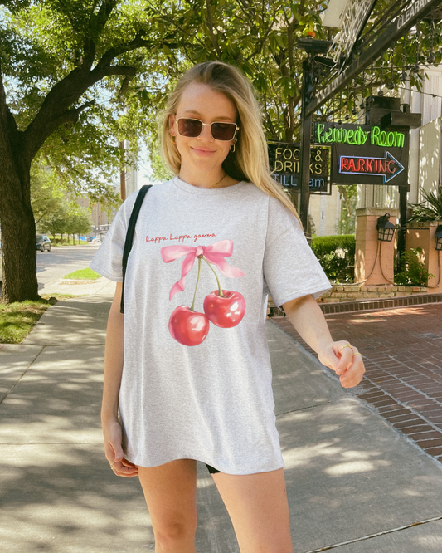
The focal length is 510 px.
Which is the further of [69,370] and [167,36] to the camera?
[167,36]

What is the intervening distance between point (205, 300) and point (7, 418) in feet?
11.5

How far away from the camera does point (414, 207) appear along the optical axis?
38.5ft

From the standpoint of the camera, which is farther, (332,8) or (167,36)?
(167,36)

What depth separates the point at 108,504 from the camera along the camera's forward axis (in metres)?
3.05

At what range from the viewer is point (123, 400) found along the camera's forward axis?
1585mm

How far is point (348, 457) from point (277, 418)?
102 centimetres

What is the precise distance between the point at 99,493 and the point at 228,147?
2.46 meters

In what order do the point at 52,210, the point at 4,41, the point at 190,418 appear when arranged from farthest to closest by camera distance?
1. the point at 52,210
2. the point at 4,41
3. the point at 190,418

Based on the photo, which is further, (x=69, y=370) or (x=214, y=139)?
(x=69, y=370)

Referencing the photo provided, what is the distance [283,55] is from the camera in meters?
10.1

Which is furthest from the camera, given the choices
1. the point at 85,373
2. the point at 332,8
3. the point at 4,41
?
the point at 4,41

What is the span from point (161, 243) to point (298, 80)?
1074cm

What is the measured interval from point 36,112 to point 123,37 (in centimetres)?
261

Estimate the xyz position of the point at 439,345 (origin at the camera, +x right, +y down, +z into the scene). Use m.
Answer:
(2.66, 0.83, 6.24)

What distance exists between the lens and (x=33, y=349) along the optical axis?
21.2 feet

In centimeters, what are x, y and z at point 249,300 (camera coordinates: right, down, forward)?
(8, 7, 146)

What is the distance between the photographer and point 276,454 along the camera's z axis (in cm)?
142

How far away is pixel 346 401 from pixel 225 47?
4.88 metres

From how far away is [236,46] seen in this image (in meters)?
7.39

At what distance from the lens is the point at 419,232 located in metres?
10.3

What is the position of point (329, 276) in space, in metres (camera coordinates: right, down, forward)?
(2.42, 0.01, 11.41)

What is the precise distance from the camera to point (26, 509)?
116 inches
